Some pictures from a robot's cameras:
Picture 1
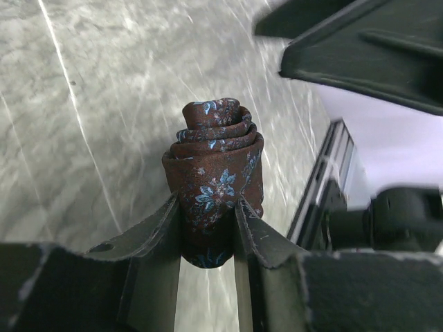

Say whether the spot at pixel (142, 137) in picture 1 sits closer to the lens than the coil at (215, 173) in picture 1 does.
no

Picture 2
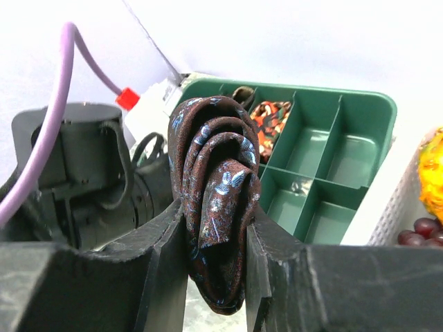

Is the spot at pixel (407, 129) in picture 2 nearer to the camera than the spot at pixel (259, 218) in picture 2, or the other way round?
the spot at pixel (259, 218) in picture 2

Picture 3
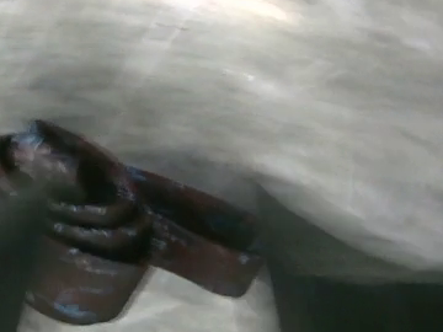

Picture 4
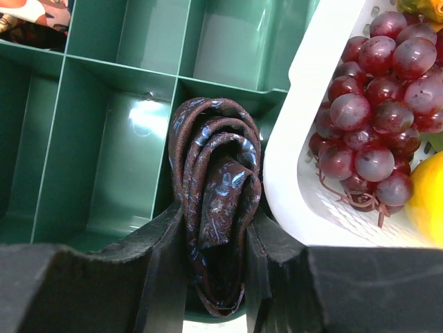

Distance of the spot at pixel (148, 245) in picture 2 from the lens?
3.0 inches

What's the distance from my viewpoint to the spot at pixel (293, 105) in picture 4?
4.3 inches

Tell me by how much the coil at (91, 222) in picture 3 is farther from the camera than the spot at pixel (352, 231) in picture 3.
3.2 inches

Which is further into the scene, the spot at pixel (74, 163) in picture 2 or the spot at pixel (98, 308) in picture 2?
the spot at pixel (74, 163) in picture 2

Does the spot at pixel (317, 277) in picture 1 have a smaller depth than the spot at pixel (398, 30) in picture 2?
yes

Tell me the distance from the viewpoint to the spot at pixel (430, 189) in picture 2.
9.0 inches

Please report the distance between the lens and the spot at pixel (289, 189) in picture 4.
4.3 inches

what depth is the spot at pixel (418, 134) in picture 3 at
8.9 inches

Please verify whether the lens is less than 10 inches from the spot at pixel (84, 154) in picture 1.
yes

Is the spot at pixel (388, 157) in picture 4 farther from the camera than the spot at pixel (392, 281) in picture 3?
yes

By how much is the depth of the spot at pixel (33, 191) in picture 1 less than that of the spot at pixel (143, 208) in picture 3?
1.4 inches

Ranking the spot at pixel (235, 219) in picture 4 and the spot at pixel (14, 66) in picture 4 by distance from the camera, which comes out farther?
the spot at pixel (14, 66) in picture 4

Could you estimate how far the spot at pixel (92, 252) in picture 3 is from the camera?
7.2 inches

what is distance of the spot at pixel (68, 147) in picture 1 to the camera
7.1 inches

